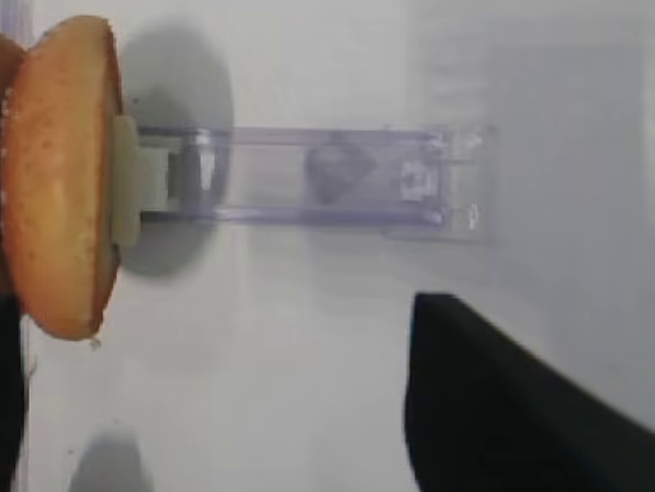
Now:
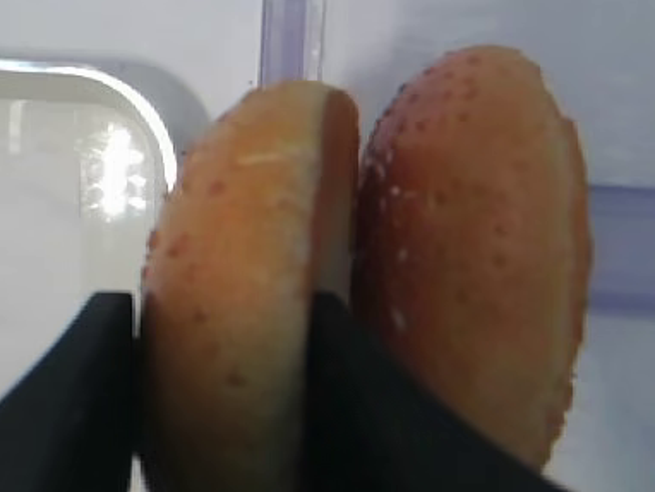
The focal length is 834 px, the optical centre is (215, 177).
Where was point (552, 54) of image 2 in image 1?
[196, 32]
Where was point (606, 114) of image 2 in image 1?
[235, 75]
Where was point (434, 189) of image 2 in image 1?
[19, 104]
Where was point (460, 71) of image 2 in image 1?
[54, 29]
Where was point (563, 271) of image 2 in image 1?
[83, 148]
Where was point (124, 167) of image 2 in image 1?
out of view
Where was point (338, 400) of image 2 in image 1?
on the gripper
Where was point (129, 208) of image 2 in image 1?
out of view
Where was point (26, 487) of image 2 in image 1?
on the gripper
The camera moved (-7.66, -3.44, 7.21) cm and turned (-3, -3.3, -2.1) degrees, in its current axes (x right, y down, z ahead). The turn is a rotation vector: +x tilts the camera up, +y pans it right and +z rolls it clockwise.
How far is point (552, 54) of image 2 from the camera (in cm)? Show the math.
Match in image 1: (196, 32)
Lens distortion: small
Corrected for the turn = (196, 32) rotated by (3, 3.3, 2.1) degrees = (250, -13)
Shift in x = 250 - 552 = -302 px
Pixels from centre = 250 - 215 = 35 px
Depth = (focal length * move right - pixels from centre * move ahead) / shift = (834 * (-7.66) - 35 * 7.21) / (-302) = (-6388.44 - 252.35) / (-302) = -6640.79 / (-302) = 22.0 cm
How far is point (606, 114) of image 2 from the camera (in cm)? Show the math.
Match in image 1: (235, 75)
Lens distortion: small
Corrected for the turn = (235, 75) rotated by (3, 3.3, 2.1) degrees = (288, 32)
Shift in x = 288 - 606 = -318 px
Pixels from centre = 288 - 215 = 73 px
Depth = (focal length * move right - pixels from centre * move ahead) / shift = (834 * (-7.66) - 73 * 7.21) / (-318) = (-6388.44 - 526.33) / (-318) = -6914.77 / (-318) = 21.7 cm
